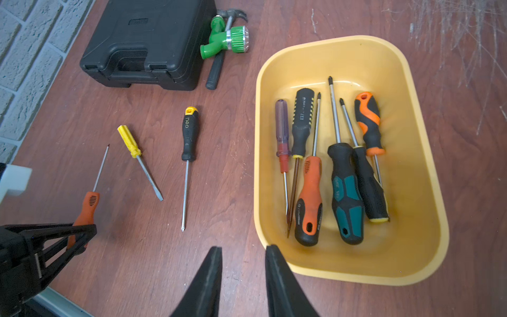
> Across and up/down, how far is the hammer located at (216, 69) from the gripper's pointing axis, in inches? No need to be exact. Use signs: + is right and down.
(-2, -3)
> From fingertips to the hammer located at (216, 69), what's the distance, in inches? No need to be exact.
12
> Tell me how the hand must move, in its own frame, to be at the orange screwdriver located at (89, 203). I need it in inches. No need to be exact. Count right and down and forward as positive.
(-10, 4, 6)
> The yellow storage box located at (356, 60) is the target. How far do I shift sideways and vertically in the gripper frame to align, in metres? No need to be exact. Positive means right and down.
(0.14, -0.09)
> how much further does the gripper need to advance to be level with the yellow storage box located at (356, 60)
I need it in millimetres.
196
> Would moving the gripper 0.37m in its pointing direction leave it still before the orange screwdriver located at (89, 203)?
No
